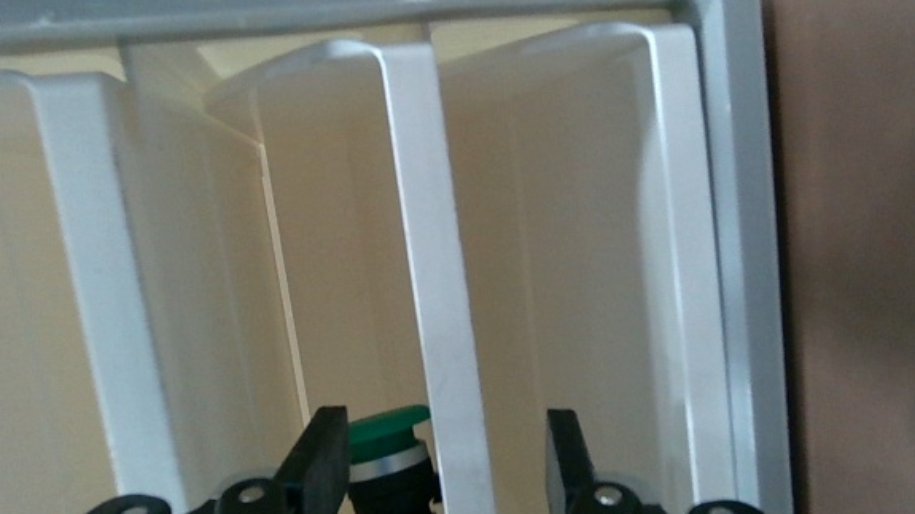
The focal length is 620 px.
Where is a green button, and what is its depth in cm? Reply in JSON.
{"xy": [384, 435], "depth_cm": 20.0}
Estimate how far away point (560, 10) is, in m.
0.141
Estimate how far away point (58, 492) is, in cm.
21.0
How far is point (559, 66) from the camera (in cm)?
19.8
